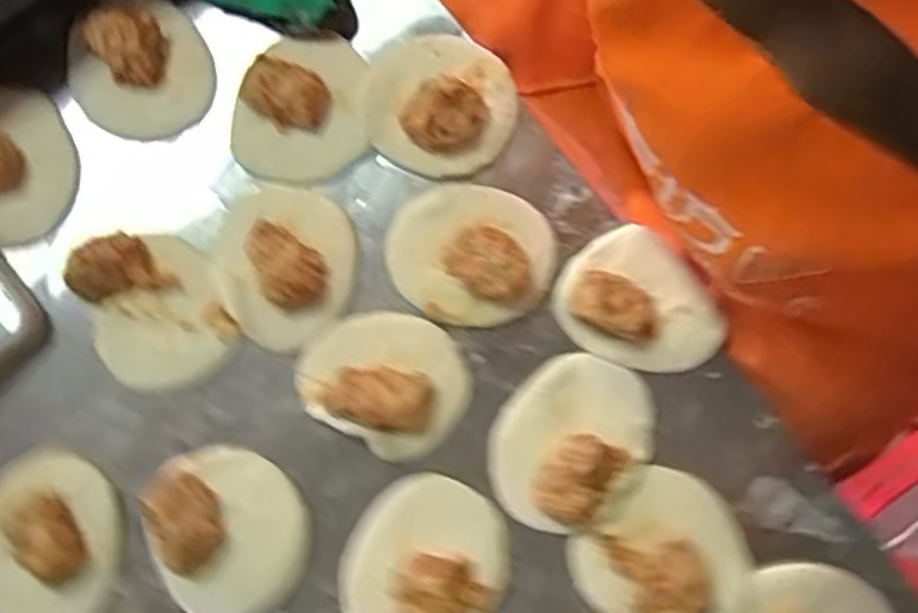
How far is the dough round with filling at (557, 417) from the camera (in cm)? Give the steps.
Endpoints: (501, 505), (641, 376)
Physical span ≈ 10.7 cm
Span in the image = √((641 − 501)² + (505 − 376)²) = 190 px
Focal length ≈ 820 px
Depth = focal length × physical span / span in the image = 820 × 10.7 / 190 = 46.2 cm
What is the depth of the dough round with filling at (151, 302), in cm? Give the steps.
Endpoints: (115, 232), (189, 385)
Physical span ≈ 9.8 cm
Span in the image = √((189 − 115)² + (385 − 232)²) = 170 px
Depth = focal length × physical span / span in the image = 820 × 9.8 / 170 = 47.3 cm
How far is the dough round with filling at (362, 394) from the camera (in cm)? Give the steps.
Endpoints: (295, 387), (472, 387)
Physical span ≈ 10.1 cm
Span in the image = 472 − 295 = 177 px
Depth = focal length × physical span / span in the image = 820 × 10.1 / 177 = 46.8 cm
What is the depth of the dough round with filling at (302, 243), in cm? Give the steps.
Endpoints: (284, 186), (284, 353)
Physical span ≈ 9.8 cm
Span in the image = 353 − 186 = 167 px
Depth = focal length × physical span / span in the image = 820 × 9.8 / 167 = 48.1 cm
